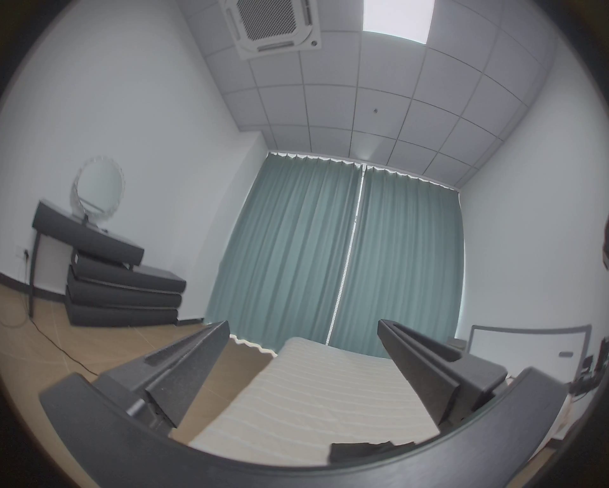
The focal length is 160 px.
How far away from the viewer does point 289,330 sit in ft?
6.009

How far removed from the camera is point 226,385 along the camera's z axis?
0.949 metres

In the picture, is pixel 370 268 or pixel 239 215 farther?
pixel 239 215

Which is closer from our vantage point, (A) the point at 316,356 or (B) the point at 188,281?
(A) the point at 316,356

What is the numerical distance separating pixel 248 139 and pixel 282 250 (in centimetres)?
178.4

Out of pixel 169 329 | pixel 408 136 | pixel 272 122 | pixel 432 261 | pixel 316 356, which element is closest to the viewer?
pixel 316 356

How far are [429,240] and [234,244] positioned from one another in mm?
2693

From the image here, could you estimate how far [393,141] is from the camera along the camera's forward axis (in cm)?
178.3

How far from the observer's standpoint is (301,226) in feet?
7.170

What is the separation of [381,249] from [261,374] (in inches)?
72.21

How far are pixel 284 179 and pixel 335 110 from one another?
122.9cm

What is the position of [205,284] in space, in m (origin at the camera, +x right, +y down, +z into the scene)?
(-1.278, 0.521, 1.912)

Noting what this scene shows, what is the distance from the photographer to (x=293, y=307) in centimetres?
190.7

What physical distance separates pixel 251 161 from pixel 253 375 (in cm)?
267.8

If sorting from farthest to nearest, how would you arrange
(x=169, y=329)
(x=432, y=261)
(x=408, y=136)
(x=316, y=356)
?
(x=432, y=261)
(x=408, y=136)
(x=169, y=329)
(x=316, y=356)

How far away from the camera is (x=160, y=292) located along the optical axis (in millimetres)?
1330

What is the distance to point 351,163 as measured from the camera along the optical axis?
7.844ft

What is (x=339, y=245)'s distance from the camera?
6.685ft

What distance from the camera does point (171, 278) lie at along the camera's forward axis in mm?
1460

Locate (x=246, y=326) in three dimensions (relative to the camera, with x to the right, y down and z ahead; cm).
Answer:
(-73.7, 104.6, 190.1)

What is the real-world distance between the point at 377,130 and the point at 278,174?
1.585 meters

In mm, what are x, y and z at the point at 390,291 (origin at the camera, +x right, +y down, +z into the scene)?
(1040, 570, 1797)

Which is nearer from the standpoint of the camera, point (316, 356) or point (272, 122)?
point (316, 356)
